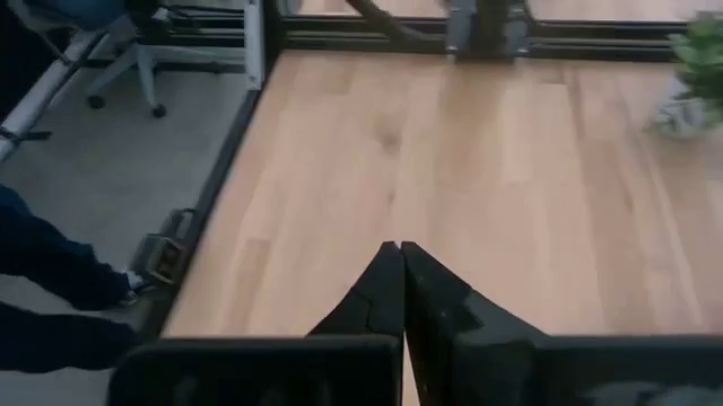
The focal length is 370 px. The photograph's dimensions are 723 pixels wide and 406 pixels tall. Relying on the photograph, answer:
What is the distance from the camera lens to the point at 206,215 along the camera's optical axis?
0.483 metres

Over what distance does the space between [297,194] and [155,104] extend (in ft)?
5.423

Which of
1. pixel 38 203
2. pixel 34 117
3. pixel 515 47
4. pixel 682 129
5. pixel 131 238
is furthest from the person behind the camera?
pixel 34 117

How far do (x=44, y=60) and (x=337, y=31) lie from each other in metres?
2.225

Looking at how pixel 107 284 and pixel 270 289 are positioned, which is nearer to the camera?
pixel 270 289

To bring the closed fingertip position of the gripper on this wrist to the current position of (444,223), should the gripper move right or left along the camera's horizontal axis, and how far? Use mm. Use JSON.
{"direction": "right", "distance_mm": 92}

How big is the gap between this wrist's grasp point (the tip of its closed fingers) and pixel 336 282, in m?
0.323

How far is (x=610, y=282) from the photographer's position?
1.302ft

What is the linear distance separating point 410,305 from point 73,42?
286.4cm

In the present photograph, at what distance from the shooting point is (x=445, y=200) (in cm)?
46.6

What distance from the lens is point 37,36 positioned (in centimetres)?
195.4

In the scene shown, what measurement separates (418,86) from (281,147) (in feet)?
0.764

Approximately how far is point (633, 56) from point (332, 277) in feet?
1.865

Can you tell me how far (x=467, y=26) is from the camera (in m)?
0.585

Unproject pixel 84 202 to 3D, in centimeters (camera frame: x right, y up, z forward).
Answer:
(-119.3, -0.7, 157.0)

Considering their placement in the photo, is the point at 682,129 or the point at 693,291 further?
the point at 682,129

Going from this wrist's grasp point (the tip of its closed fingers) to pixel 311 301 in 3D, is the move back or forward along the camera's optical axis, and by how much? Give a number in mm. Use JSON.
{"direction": "forward", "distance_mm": 302}

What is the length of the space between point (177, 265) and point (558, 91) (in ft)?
1.897

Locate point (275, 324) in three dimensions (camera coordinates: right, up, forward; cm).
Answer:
(-9.3, -13.5, 40.1)

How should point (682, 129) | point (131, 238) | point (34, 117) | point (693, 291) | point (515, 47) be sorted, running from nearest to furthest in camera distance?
1. point (693, 291)
2. point (682, 129)
3. point (515, 47)
4. point (131, 238)
5. point (34, 117)

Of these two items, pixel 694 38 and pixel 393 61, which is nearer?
pixel 694 38

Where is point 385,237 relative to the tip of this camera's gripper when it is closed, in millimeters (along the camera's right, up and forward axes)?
(20, -26, 337)

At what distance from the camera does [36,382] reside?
47.31 inches

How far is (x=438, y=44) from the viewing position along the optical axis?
60.4cm

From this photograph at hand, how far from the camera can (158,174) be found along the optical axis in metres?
1.612

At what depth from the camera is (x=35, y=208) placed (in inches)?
62.23

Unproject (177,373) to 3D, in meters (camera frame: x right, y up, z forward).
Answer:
(-0.018, -0.017, 0.035)
